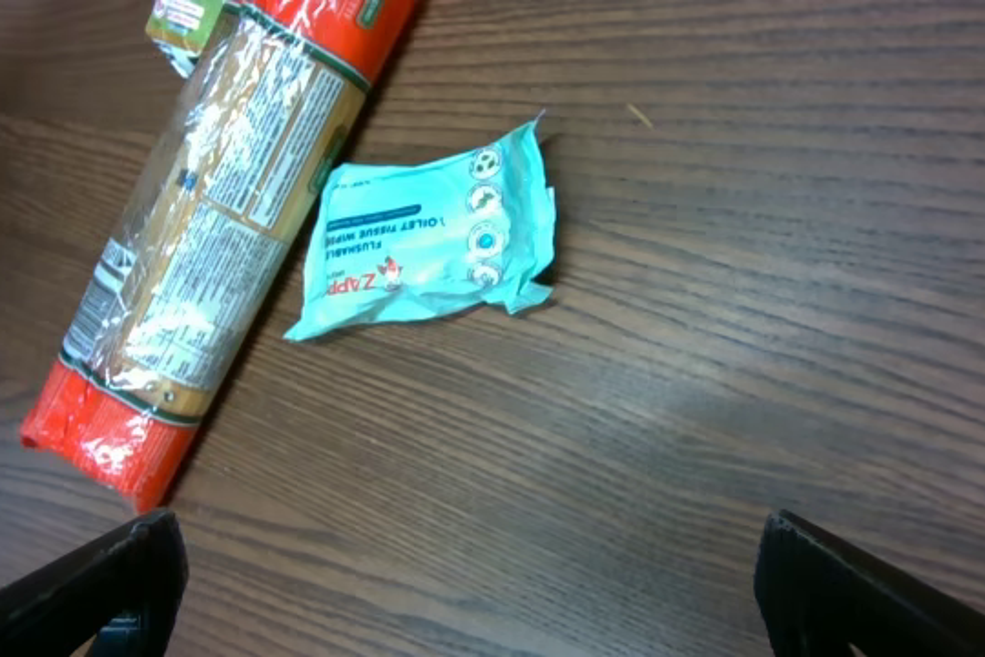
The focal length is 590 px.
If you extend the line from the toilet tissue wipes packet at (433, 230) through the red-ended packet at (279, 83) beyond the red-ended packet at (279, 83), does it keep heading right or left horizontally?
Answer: Left.
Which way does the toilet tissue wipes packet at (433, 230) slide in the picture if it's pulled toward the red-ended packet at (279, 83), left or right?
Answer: Left.
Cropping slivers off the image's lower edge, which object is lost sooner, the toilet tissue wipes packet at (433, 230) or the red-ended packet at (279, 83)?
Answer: The toilet tissue wipes packet.
